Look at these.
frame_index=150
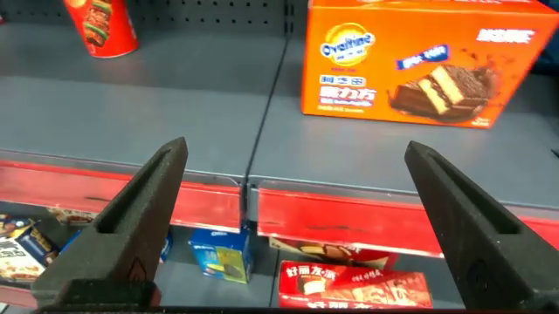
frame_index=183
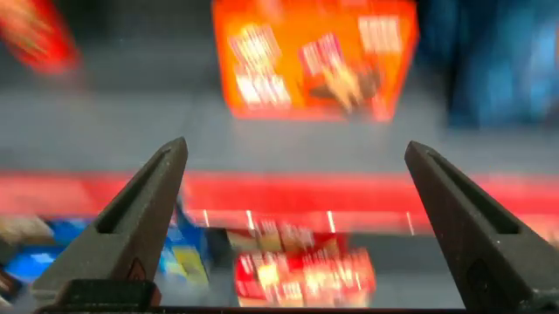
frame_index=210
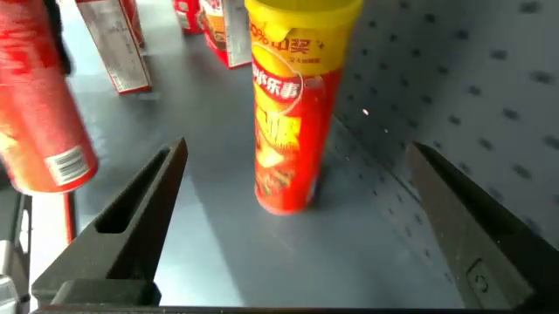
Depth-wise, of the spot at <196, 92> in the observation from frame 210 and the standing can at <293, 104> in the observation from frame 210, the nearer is the standing can at <293, 104> in the observation from frame 210.
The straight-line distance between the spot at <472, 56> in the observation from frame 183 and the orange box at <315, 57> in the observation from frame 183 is 17.6 centimeters.
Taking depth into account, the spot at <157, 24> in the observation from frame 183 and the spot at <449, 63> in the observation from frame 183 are 43.8 centimeters apart.
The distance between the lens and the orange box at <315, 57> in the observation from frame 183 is 26.4 centimeters.
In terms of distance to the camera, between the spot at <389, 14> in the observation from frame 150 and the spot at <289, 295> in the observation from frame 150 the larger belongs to the spot at <289, 295> in the observation from frame 150.
